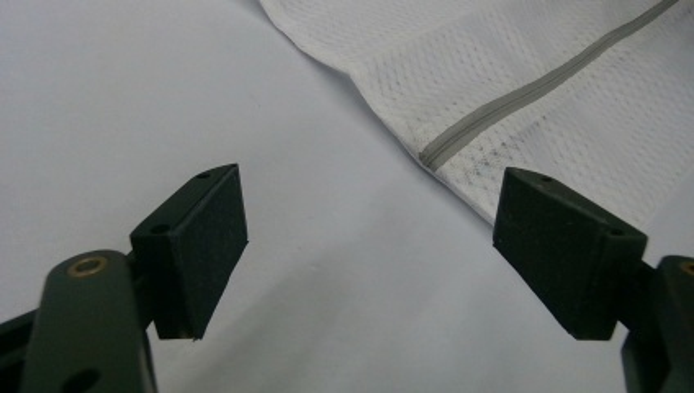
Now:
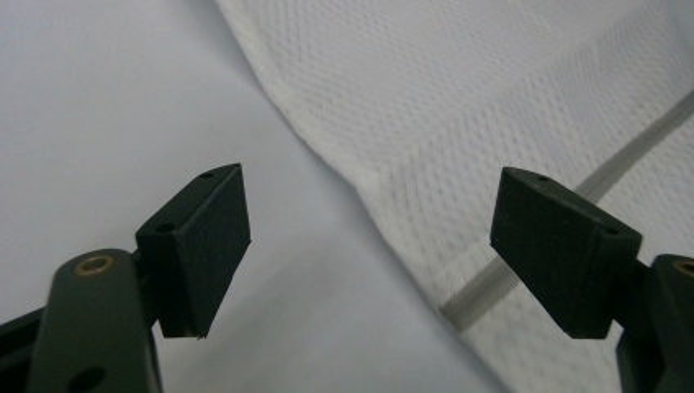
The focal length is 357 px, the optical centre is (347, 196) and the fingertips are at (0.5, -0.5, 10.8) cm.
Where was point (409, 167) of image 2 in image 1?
[391, 64]
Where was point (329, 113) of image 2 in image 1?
[326, 37]
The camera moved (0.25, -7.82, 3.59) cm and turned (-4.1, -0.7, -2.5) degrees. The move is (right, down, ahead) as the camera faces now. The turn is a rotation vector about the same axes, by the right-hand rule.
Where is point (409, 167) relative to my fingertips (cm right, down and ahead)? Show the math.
In image 1: (391, 64)
Lens distortion: small
Corrected for the turn = (391, 64) rotated by (4.1, 0.7, 2.5) degrees = (403, 36)
Disparity in y = 36 - 167 = -131 px
Pixels from centre = 36 - 196 = -160 px
Depth = (focal length * move down - pixels from centre * move ahead) / disparity = (357 * (-7.82) - (-160) * 3.59) / (-131) = (-2791.74 - (-574.4)) / (-131) = -2217.34 / (-131) = 16.9 cm
Right of the camera = (x - centre x) * depth / focal length = (409 - 347) * 16.9 / 357 = 2.9 cm
Down from the camera = (y - centre y) * depth / focal length = (167 - 196) * 16.9 / 357 = -1.4 cm
Offset = (right, down, depth) - fingertips = (2.9, -1.4, 16.9) - (0.5, -0.5, 10.8) = (2.4, -0.9, 6.1) cm
Between the fingers? no
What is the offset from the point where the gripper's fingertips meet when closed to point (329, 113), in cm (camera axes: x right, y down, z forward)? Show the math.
In image 1: (326, 37)
Lens distortion: small
Corrected for the turn = (326, 37) rotated by (4.1, 0.7, 2.5) degrees = (337, 5)
Disparity in y = 5 - 113 = -108 px
Pixels from centre = 5 - 196 = -191 px
Depth = (focal length * move down - pixels from centre * move ahead) / disparity = (357 * (-7.82) - (-191) * 3.59) / (-108) = (-2791.74 - (-685.69)) / (-108) = -2106.05 / (-108) = 19.5 cm
Right of the camera = (x - centre x) * depth / focal length = (329 - 347) * 19.5 / 357 = -1.0 cm
Down from the camera = (y - centre y) * depth / focal length = (113 - 196) * 19.5 / 357 = -4.5 cm
Offset = (right, down, depth) - fingertips = (-1.0, -4.5, 19.5) - (0.5, -0.5, 10.8) = (-1.5, -4.0, 8.7) cm
Between the fingers? no
